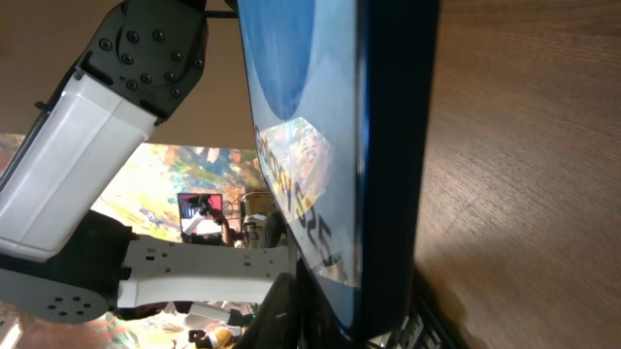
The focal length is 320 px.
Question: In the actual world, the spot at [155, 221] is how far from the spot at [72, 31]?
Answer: My estimate is 1863 millimeters.

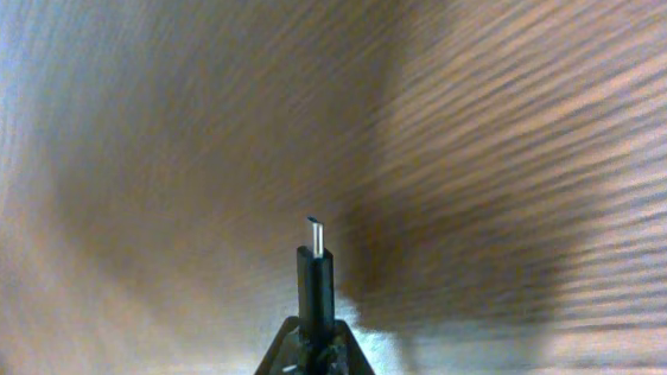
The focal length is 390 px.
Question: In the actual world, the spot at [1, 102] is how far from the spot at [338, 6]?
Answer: My estimate is 206 millimeters.

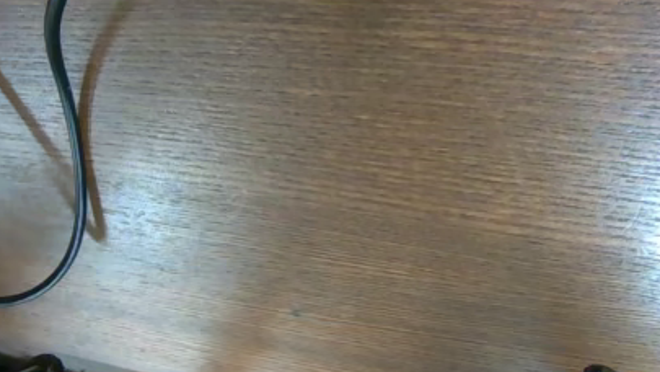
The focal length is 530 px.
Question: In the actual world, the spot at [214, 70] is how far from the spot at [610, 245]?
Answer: My estimate is 142 millimeters.

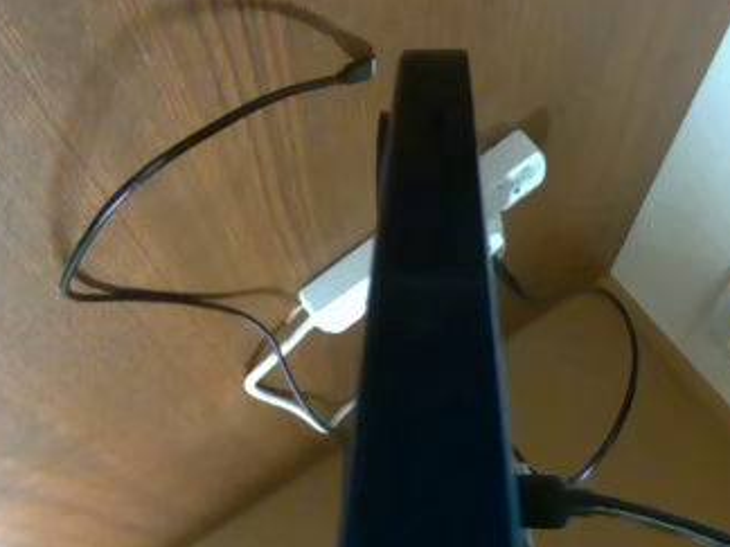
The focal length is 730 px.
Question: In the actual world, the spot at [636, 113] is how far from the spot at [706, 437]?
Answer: My estimate is 494 millimeters.

